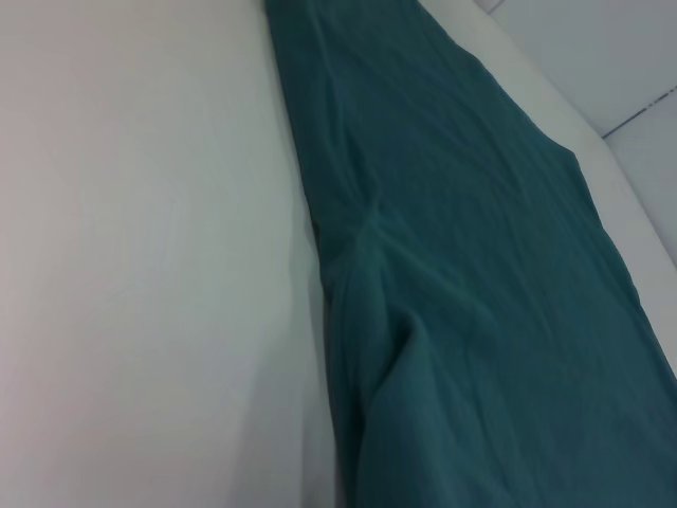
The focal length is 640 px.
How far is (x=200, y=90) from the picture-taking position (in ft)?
0.93

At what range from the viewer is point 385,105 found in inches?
17.43

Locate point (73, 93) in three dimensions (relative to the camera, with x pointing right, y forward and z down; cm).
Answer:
(-8.8, 22.1, -5.6)

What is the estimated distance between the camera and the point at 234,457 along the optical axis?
18.9cm

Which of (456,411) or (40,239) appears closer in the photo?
(40,239)

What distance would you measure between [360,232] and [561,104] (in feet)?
2.85

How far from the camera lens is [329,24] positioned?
1.452 feet

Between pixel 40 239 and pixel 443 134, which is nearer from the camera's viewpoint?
pixel 40 239

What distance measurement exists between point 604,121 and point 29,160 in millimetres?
1167

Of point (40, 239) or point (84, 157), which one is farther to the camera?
point (84, 157)

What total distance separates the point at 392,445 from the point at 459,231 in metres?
0.21

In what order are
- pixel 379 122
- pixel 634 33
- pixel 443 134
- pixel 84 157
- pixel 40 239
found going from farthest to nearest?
pixel 634 33
pixel 443 134
pixel 379 122
pixel 84 157
pixel 40 239

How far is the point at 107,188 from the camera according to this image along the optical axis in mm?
209

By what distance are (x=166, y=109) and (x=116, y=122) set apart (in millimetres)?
30

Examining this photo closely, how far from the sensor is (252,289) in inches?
9.24

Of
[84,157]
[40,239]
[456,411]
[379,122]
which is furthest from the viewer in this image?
[379,122]

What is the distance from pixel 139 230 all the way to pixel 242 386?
0.06m

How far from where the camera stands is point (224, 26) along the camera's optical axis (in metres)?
0.33

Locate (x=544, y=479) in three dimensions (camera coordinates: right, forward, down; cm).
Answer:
(10.3, 31.5, 10.7)

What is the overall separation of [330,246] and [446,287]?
81 mm

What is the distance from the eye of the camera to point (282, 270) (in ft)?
0.83

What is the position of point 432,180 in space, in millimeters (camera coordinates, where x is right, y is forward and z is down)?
(67, 429, -52)

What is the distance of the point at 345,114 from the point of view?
14.78 inches
